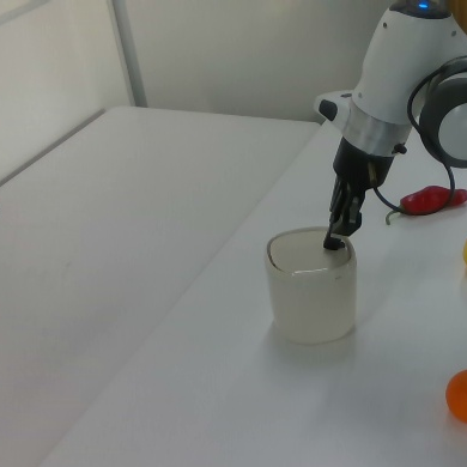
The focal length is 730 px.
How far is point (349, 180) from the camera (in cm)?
95.9
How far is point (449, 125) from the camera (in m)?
0.79
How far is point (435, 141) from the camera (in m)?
0.82
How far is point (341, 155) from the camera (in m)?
0.96
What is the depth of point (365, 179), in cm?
95.3
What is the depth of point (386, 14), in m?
0.85
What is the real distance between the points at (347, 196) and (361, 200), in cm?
1.8
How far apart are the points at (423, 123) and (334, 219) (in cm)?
23.3
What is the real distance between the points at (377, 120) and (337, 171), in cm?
10.2
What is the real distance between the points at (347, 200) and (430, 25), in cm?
24.8
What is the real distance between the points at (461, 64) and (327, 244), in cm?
32.7
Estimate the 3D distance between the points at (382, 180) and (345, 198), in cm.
5.6
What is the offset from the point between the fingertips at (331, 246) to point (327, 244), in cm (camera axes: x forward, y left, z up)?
-1.1, 0.6, 0.1
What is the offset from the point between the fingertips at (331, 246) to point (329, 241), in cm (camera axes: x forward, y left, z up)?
-2.1, 0.2, 0.6
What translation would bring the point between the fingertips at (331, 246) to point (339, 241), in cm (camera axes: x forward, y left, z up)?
-2.3, -1.1, 0.6
